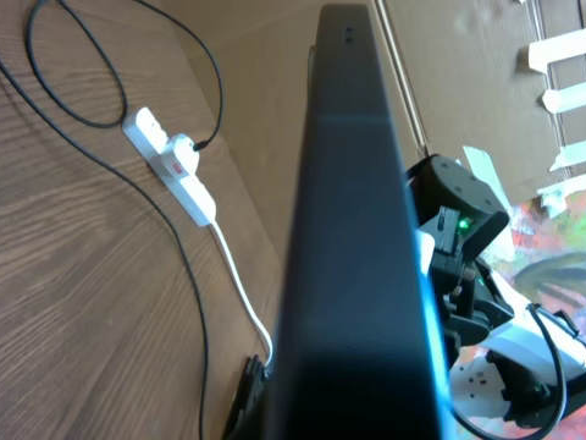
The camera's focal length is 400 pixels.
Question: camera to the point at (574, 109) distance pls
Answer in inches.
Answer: Approx. 34.4in

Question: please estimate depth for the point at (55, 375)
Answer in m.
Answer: Approx. 0.334m

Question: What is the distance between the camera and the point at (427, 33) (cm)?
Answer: Approx. 84.9cm

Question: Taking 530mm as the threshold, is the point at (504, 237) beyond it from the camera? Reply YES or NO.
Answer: YES

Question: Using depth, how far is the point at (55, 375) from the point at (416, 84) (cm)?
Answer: Approx. 85.2cm

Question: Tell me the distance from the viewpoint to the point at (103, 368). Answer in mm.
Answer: Approx. 381mm

